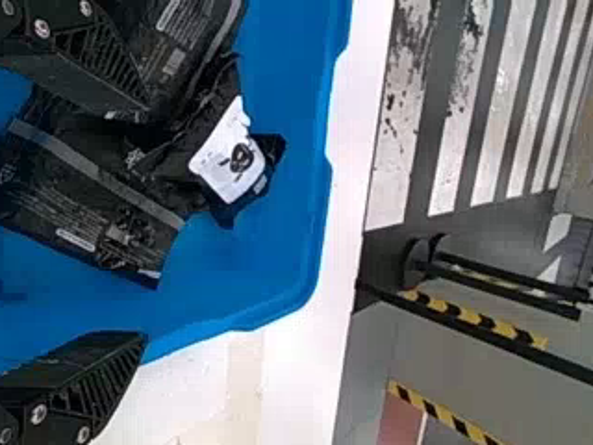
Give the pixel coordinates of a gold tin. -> I can't see the gold tin here.
Where in the image can you see a packet? -> column 86, row 199
Compare the depth of the spot at pixel column 280, row 406 and the spot at pixel column 160, row 145. Which is farther? -> The spot at pixel column 280, row 406.
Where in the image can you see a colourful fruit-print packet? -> No colourful fruit-print packet in view, so I can't say.
